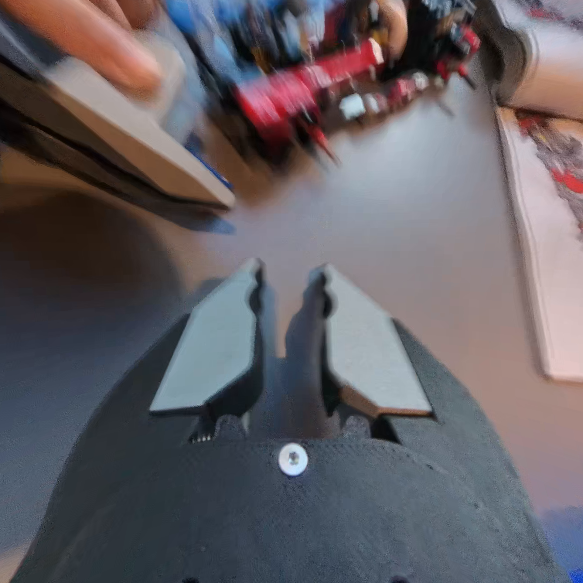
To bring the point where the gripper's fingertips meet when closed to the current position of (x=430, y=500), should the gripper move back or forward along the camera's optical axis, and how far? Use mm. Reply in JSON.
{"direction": "back", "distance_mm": 108}

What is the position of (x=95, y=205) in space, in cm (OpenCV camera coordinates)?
(-11.6, -5.1, 14.5)

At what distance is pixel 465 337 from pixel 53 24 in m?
0.252

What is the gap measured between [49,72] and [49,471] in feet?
0.524

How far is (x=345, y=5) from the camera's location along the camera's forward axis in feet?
0.494

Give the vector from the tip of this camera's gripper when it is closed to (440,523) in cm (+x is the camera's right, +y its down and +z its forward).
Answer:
(2.6, 5.4, -11.1)

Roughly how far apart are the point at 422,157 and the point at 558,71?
137mm

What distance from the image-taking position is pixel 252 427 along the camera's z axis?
13.2cm

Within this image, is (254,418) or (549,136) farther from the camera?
(549,136)

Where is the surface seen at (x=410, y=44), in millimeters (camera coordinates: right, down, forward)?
(92, -192, 190)

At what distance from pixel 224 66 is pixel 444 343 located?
21.5 cm

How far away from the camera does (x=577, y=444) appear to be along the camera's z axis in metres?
0.166

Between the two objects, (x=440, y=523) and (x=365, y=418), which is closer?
(x=440, y=523)

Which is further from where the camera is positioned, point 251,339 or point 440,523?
point 251,339

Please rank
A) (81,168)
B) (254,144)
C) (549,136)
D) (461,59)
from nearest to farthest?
(81,168), (254,144), (461,59), (549,136)

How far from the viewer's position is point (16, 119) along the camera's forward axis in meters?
0.112

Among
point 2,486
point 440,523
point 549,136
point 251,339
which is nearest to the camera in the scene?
point 440,523

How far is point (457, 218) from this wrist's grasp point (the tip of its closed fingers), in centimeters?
14.3

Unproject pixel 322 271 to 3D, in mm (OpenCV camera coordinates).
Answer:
(20, -13, 156)

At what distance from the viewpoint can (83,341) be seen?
12.6 cm

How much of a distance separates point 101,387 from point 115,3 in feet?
0.575

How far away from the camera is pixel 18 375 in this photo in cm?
11.8

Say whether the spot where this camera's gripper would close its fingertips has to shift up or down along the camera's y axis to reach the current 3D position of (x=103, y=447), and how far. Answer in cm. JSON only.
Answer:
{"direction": "down", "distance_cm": 4.9}

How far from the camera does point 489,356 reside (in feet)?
0.554

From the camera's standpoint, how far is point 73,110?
0.085 meters

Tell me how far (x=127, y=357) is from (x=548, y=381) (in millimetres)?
273

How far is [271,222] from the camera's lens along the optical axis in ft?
0.535
